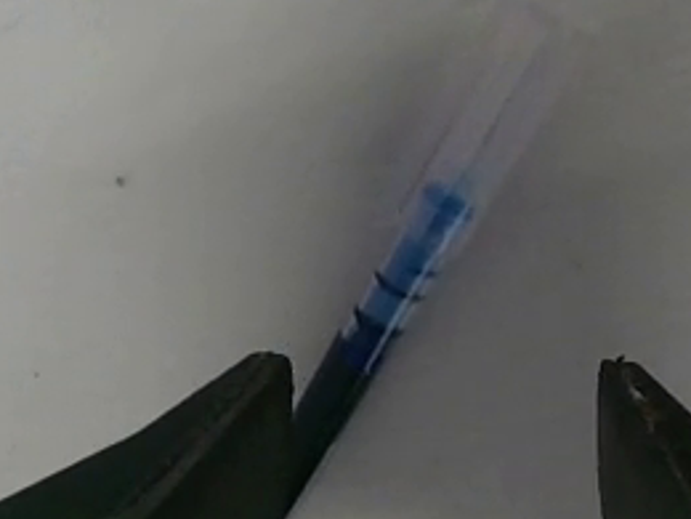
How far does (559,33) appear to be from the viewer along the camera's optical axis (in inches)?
5.99

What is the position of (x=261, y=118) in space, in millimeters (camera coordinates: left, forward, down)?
(13, 168, -22)

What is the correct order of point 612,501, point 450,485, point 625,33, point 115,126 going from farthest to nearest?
point 450,485, point 115,126, point 625,33, point 612,501

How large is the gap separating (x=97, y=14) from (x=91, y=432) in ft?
0.27

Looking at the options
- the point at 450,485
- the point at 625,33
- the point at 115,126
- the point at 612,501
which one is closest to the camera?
the point at 612,501

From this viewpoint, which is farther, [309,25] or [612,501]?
[309,25]

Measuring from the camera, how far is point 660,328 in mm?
172

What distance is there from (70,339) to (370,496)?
62 millimetres

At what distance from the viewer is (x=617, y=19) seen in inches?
5.88

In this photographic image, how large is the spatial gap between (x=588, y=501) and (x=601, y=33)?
0.09m

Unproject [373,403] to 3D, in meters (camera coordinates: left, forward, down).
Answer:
(-0.005, 0.190, 0.026)

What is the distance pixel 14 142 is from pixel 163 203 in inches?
1.01

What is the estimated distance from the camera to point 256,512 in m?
0.13

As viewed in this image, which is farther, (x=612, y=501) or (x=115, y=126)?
(x=115, y=126)

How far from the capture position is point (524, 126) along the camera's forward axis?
0.524ft

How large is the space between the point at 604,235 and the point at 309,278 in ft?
0.17

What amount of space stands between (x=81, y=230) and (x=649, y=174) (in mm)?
95

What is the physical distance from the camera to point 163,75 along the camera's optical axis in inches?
6.58

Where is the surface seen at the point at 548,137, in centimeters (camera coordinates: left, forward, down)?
(-3.2, 16.0, -1.9)

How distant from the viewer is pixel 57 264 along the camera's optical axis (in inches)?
7.38

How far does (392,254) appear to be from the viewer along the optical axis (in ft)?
0.57

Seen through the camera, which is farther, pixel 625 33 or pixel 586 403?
pixel 586 403

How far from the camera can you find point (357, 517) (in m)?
0.20
